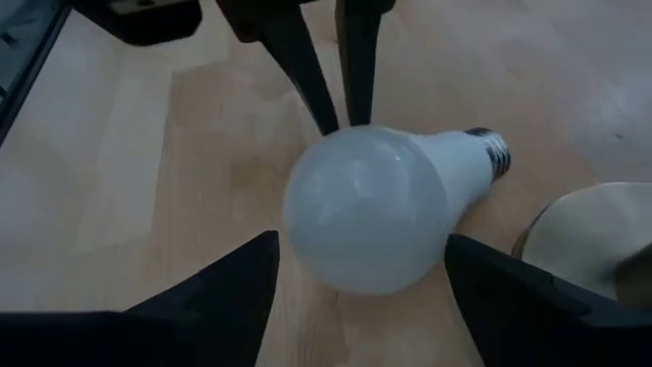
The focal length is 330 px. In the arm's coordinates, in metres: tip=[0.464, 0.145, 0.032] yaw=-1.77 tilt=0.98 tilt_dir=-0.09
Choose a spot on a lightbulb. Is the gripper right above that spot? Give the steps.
Lightbulb: pixel (373, 203)
Where the gripper would land: (360, 241)
Gap right in the picture ≈ 0.006 m
Gap up in the picture ≈ 0.004 m
Picture right, in the arm's axes = (cos(yaw), sin(yaw)) = (cos(-1.77), sin(-1.77)) = (-0.198, -0.980)
Picture up, in the arm's axes = (-sin(yaw), cos(yaw)) = (0.980, -0.198)
Move = gap right × picture right + gap up × picture up = 0.006 × (-0.198, -0.980) + 0.004 × (0.980, -0.198) = (0.003, -0.007) m
Goal = tip + move = (0.464, 0.145) + (0.003, -0.007) = (0.467, 0.138) m
Distance to move = √(0.003² + (-0.007)²) = 0.008 m
Lined up (within 0.02 m)? 0.008 < 0.02, so yes
